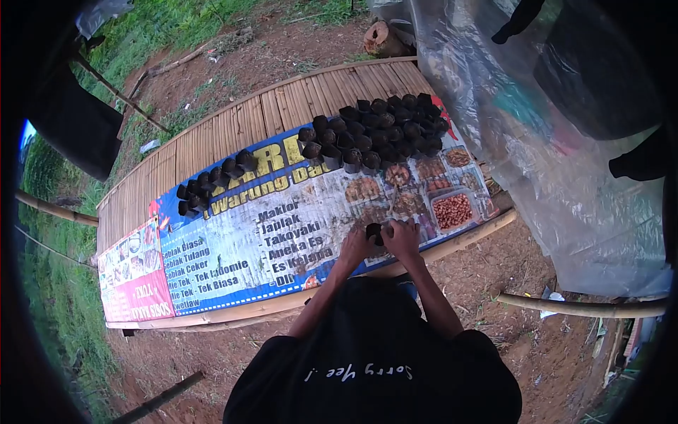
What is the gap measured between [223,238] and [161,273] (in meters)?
0.413

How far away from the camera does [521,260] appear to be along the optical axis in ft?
4.471

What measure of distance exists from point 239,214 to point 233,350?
1380mm

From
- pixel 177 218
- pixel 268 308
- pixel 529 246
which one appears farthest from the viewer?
pixel 529 246

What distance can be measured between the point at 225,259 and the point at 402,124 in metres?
0.783

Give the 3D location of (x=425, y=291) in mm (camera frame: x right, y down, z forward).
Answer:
(182, 182, 461)

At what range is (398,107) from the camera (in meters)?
0.695

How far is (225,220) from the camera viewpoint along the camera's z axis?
702mm

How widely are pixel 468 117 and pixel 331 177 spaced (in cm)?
77.2

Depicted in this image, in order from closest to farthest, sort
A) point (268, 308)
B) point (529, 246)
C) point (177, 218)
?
point (268, 308), point (177, 218), point (529, 246)

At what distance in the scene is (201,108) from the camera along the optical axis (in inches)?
78.82

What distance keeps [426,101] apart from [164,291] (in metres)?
1.343

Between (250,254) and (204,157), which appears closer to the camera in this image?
(250,254)

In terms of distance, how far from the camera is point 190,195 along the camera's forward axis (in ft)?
2.207

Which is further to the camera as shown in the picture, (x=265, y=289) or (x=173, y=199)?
(x=173, y=199)

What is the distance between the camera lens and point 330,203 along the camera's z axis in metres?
0.699

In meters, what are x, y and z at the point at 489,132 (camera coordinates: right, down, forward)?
(0.731, -0.417, 0.881)

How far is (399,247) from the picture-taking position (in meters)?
0.539

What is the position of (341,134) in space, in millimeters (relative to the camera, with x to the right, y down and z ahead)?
(-20, -257, 675)

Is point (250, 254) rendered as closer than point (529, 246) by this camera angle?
Yes

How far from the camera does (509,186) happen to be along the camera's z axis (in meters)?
0.909

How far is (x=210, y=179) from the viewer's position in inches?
26.54

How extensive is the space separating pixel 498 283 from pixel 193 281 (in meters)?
1.918
